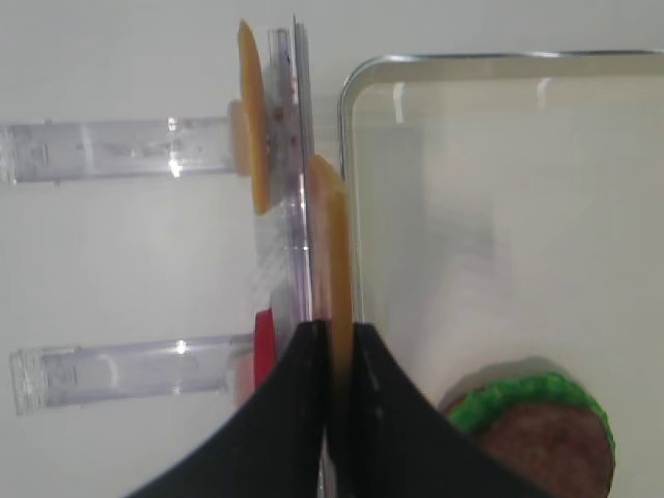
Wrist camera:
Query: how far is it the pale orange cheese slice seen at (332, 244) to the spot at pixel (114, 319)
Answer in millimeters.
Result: The distance separating the pale orange cheese slice seen at (332, 244) and the spot at pixel (114, 319) is roughly 254 millimeters.
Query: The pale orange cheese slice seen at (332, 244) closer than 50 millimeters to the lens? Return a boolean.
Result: False
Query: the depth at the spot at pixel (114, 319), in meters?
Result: The spot at pixel (114, 319) has a depth from the camera of 0.313 meters.
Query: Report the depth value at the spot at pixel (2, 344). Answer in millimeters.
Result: Along the camera's viewing axis, the spot at pixel (2, 344) is 308 millimeters out.
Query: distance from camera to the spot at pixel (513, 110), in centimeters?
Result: The spot at pixel (513, 110) sits 32.4 centimeters from the camera.
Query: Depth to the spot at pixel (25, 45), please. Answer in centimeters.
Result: In this image, the depth of the spot at pixel (25, 45) is roughly 29.2 centimeters.
